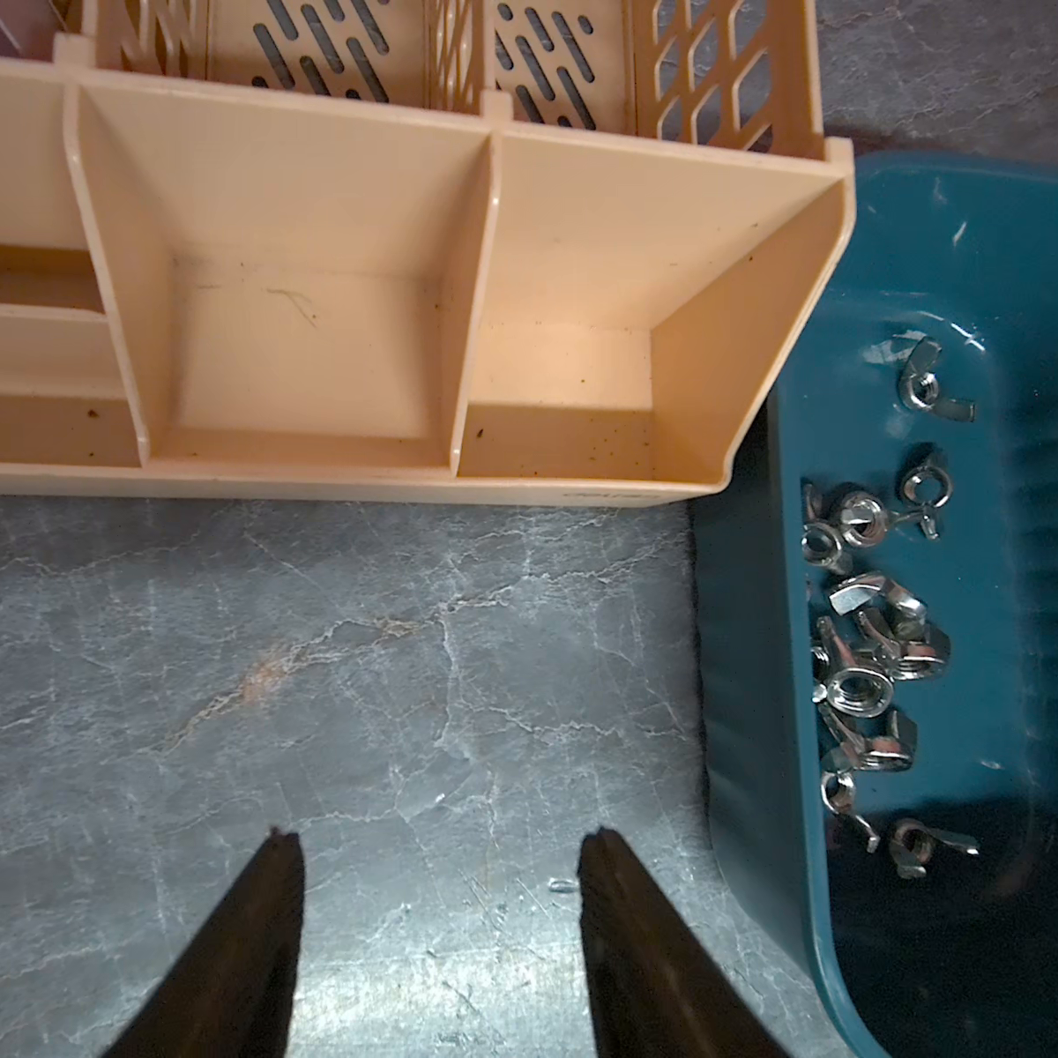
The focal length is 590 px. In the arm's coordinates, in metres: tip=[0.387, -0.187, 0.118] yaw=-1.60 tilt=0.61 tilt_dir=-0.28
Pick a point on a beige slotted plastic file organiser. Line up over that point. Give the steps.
Beige slotted plastic file organiser: at (109, 273)
Where the gripper would land: (388, 723)
Error right in the picture ≈ -0.065 m
Error up in the picture ≈ 0.103 m
Picture right, in the arm's axes = (cos(yaw), sin(yaw)) = (cos(-1.60), sin(-1.60)) = (-0.029, -1.000)
Picture up, in the arm's axes = (-sin(yaw), cos(yaw)) = (1.000, -0.029)
Move = error right × picture right + error up × picture up = -0.065 × (-0.029, -1.000) + 0.103 × (1.000, -0.029) = (0.105, 0.062) m
Target = tip + move = (0.387, -0.187) + (0.105, 0.062) = (0.492, -0.125) m
Distance to move = √(0.105² + 0.062²) = 0.122 m
Already lined up (within 0.02 m)? 0.122 ≥ 0.02, so no
